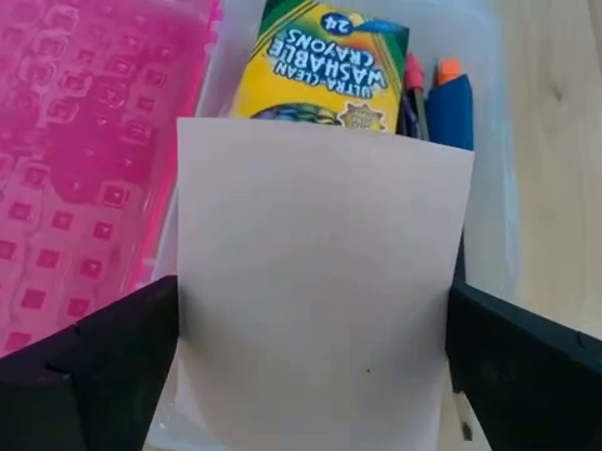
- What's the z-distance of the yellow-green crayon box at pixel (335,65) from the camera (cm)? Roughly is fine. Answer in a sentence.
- In camera coordinates, the yellow-green crayon box at pixel (335,65) has a depth of 18cm.
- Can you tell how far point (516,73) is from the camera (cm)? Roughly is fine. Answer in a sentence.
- Point (516,73) has a depth from the camera of 25cm.
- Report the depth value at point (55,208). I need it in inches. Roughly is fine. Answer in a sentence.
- Along the camera's viewing axis, point (55,208) is 7in out.
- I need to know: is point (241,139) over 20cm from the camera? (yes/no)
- no
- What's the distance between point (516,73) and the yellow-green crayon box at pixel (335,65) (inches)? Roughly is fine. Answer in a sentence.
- The vector from point (516,73) to the yellow-green crayon box at pixel (335,65) has a length of 5in.
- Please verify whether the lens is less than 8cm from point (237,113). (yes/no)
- no
